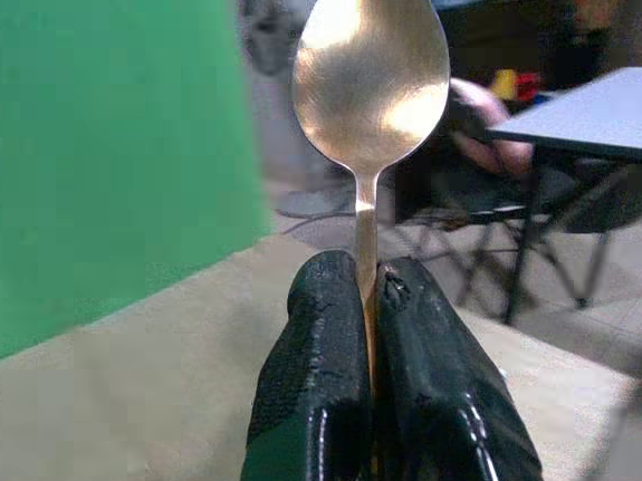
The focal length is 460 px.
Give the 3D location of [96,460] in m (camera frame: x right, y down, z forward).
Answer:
(-0.138, 0.135, 0.278)

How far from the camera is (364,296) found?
0.291ft

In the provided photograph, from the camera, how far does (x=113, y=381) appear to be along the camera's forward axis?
33.5 centimetres

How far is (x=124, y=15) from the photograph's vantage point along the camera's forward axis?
0.343m

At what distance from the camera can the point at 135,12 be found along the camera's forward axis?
0.347 metres

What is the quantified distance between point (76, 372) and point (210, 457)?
0.475 feet

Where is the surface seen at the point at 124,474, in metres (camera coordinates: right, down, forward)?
(-0.117, 0.139, 0.268)

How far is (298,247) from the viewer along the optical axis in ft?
1.591

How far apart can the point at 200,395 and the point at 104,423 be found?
0.064 metres

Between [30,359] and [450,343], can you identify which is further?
[30,359]

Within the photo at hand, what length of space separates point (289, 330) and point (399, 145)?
5.9cm

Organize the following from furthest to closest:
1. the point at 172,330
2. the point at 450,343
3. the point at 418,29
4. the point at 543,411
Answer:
the point at 172,330 > the point at 543,411 > the point at 418,29 > the point at 450,343

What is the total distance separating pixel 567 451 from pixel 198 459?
0.703ft

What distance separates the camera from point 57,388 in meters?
0.335

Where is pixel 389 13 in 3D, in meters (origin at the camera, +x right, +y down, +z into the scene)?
(0.017, -0.055, 0.110)

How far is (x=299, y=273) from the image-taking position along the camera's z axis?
4.23 inches

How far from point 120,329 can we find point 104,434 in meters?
0.108

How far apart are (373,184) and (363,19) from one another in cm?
4.1

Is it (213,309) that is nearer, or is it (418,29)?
(418,29)

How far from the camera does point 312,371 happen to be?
0.061m

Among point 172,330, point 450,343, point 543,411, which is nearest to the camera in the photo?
point 450,343

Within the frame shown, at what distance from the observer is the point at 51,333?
368mm

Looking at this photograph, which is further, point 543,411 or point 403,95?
point 543,411
